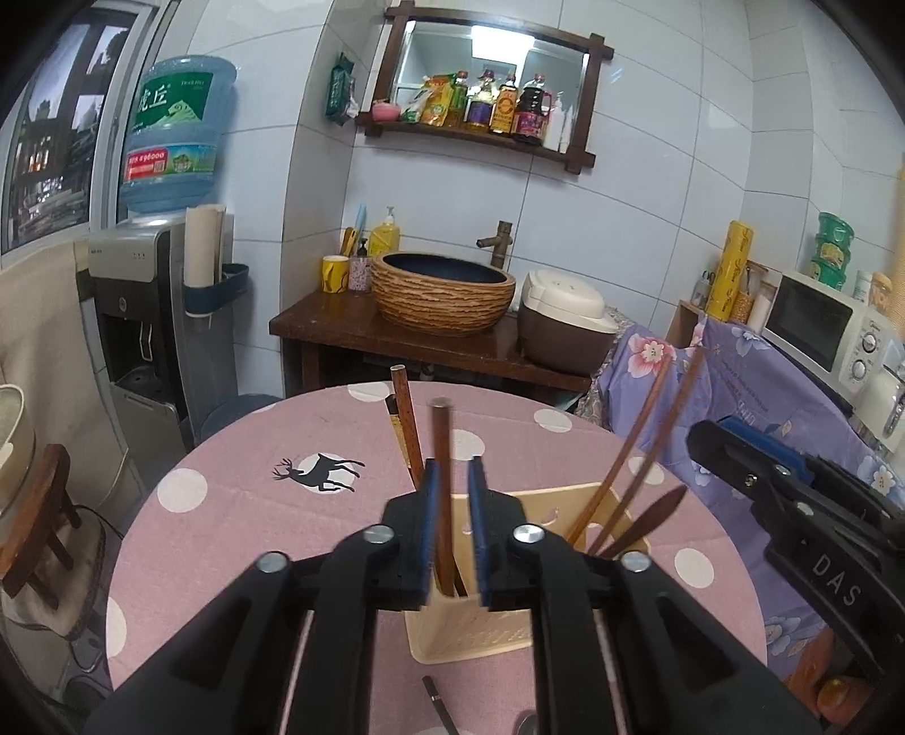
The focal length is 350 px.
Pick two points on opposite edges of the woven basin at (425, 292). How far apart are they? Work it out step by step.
True size ≈ 33.9 cm
Edge pixels: (372, 282), (507, 308)
Apparent size = √((507 − 372)² + (308 − 282)²) = 137 px
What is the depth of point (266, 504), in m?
0.327
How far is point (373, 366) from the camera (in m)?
1.007
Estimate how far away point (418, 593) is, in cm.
6.5
